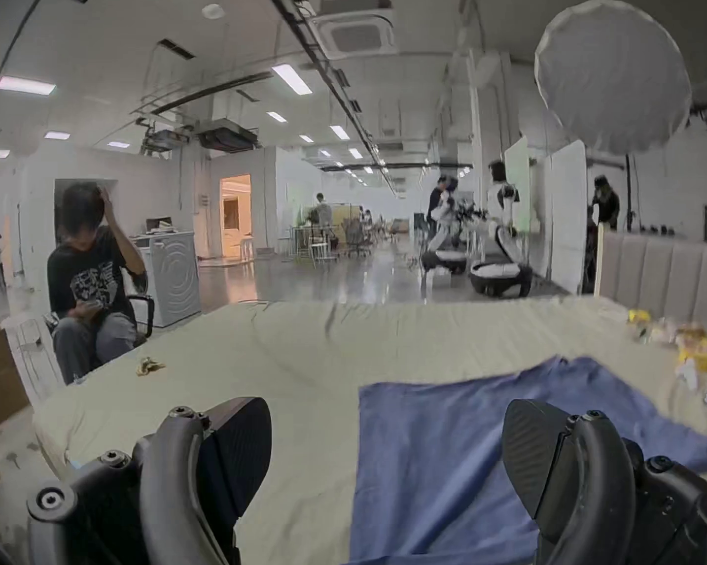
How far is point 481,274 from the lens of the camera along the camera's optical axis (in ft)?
9.392

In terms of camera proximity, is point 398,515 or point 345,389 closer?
point 398,515

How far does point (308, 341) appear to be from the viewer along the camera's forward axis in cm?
70.2

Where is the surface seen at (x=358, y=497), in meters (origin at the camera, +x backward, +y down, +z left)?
(-0.288, 0.272, 0.003)

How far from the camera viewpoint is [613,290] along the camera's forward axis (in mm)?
915

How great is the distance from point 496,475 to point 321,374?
384mm

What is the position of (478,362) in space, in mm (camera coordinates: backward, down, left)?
(-655, 211, -317)

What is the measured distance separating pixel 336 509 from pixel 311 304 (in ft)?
2.309

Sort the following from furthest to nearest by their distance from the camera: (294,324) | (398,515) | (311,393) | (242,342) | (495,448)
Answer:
(294,324), (242,342), (311,393), (495,448), (398,515)

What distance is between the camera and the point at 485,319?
93.8 centimetres

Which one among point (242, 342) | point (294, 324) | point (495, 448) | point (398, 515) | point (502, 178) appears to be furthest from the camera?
point (502, 178)

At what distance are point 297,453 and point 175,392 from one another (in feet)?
0.878

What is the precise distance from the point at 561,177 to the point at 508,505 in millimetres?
3783

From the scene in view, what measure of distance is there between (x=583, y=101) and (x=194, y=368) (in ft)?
6.039

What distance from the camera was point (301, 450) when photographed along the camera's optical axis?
0.369m

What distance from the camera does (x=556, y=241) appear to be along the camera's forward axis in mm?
2782

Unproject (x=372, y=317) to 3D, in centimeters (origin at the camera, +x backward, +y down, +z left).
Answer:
(-88.5, 11.3, -5.9)

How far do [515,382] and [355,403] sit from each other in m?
0.377

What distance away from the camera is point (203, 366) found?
53.4 centimetres

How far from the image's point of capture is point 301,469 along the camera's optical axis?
1.099 ft

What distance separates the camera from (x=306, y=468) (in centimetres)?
33.8

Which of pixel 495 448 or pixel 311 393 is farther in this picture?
pixel 311 393
